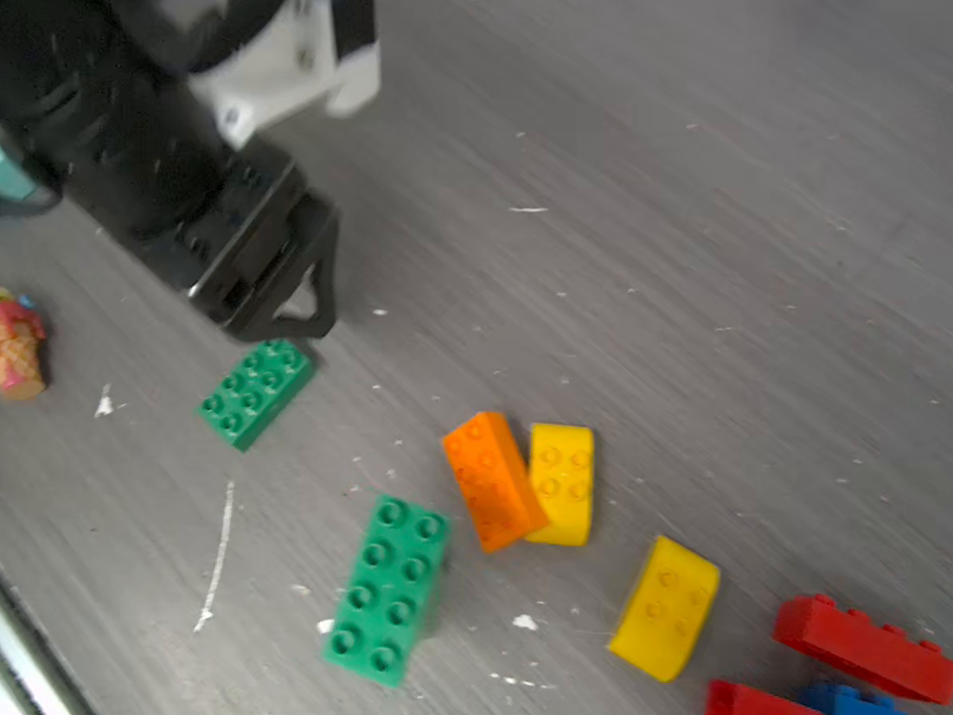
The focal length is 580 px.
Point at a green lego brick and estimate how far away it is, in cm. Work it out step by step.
Pixel: (381, 607)
Edges: (350, 576), (429, 605)
Apparent size = sqrt((429 - 350)^2 + (605 - 576)^2) = 84 px
True size: about 3.2 cm
Distance from the camera = focal length * true size / apparent size = 580 * 3.2 / 84 = 22.1 cm
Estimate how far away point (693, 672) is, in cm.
29.5
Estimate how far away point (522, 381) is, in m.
0.346
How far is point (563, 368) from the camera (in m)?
0.347
